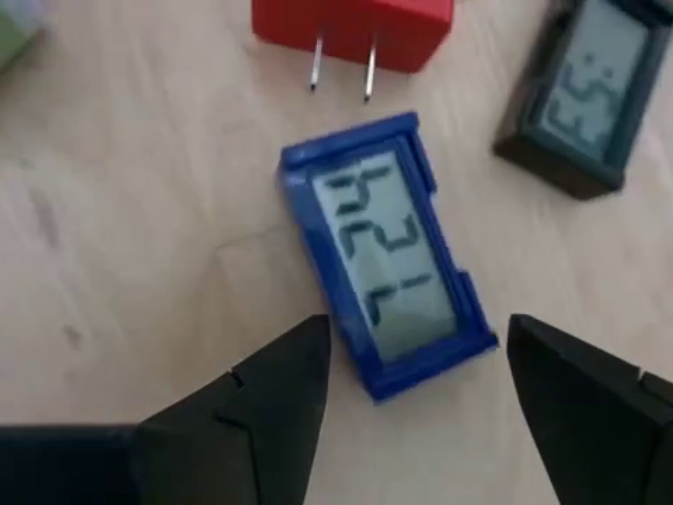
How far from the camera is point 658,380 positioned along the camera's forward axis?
0.066m

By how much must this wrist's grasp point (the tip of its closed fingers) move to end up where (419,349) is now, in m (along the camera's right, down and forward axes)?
(0.000, 0.005, 0.001)

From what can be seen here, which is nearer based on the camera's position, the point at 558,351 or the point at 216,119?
the point at 558,351

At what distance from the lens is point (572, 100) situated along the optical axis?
0.390 feet

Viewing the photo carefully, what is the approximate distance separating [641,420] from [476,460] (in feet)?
0.247

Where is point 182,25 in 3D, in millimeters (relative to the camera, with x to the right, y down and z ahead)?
(-39, -58, 119)

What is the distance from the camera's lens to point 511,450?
0.409 ft

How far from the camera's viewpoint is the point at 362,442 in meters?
0.119

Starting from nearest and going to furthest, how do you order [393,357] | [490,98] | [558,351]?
[558,351], [393,357], [490,98]

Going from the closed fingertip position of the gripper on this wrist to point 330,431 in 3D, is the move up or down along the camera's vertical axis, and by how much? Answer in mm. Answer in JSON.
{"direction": "down", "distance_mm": 28}

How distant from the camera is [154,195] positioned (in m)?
0.115

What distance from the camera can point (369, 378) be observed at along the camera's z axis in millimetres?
104

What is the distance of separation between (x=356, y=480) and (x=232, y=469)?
0.075 m

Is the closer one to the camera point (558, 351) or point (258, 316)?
point (558, 351)

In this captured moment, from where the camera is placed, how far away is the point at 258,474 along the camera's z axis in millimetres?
61

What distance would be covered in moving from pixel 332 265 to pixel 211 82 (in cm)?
5.8

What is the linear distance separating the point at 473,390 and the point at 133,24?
0.131 m

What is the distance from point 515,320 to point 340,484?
62 mm

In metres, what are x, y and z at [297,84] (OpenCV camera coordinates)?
(-0.010, -0.045, 0.122)

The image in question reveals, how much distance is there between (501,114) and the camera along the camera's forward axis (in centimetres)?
13.0

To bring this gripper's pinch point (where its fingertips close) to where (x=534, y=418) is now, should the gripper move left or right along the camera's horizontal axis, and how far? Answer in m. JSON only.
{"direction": "right", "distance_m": 0.020}

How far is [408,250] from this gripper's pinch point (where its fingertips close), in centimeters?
2.0

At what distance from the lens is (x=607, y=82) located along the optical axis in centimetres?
12.1

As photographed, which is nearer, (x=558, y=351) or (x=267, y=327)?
(x=558, y=351)

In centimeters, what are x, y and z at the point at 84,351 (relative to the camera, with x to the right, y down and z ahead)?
(-5.9, 2.3, 11.1)

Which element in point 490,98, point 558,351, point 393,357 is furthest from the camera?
point 490,98

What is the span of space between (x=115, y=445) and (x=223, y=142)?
9.4 cm
